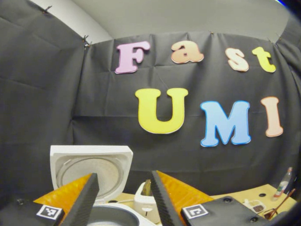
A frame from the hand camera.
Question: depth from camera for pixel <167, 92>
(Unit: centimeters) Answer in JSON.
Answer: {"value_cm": 94.1}

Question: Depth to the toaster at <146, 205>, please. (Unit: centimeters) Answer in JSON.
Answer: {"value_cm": 46.3}

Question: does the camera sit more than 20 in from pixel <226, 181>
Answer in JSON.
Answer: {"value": true}

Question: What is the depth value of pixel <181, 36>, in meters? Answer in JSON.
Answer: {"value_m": 1.041}

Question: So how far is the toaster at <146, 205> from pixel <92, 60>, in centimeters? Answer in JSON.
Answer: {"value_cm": 137.0}

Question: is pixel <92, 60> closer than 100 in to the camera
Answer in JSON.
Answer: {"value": true}

